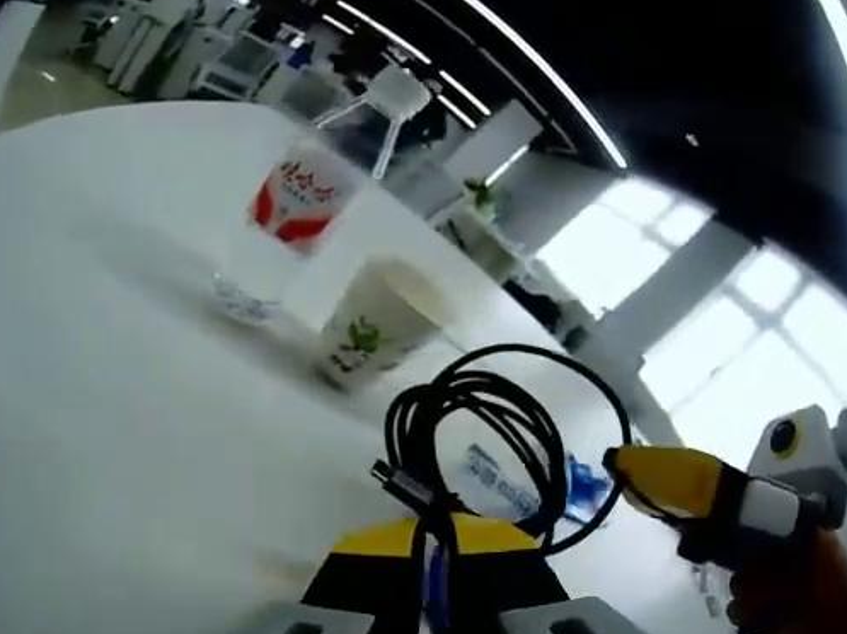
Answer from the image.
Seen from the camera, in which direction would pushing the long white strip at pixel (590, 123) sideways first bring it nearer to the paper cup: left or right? Left
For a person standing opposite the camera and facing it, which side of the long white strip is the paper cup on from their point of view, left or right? Right
